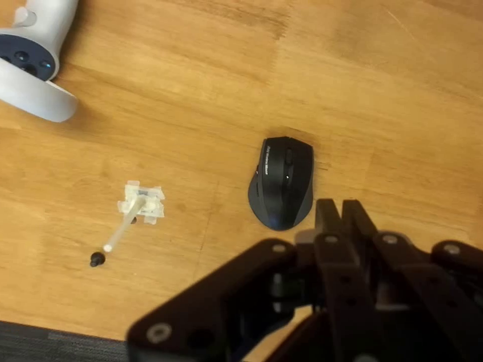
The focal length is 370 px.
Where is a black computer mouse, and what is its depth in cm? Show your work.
Position in the image: (281, 179)
Endpoints: (279, 231), (282, 137)
Apparent span = √((282 − 279)² + (231 − 137)²) = 94 px
Actual span ≈ 10.1 cm
Distance from the camera = focal length × actual span ÷ apparent span = 370 × 10.1 ÷ 94 = 39.8 cm
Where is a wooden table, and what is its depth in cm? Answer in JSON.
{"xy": [450, 121], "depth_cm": 40.9}
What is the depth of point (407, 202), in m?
0.43
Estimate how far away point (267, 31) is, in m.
0.37
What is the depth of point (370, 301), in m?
0.09
